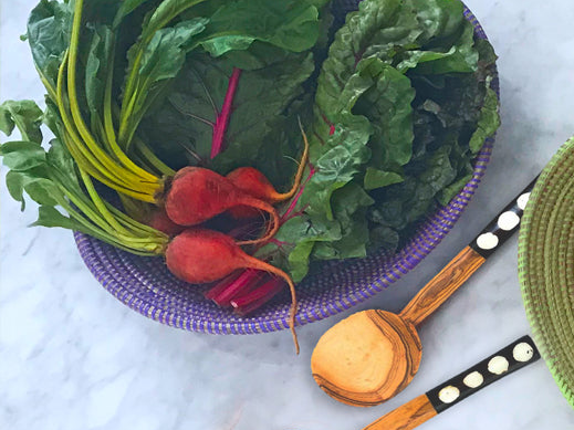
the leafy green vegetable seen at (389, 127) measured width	14.4 cm.
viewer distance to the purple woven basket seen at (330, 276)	103.1 cm.
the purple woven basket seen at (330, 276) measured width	36.5 cm.
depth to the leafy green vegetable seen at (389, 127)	95.0 cm.
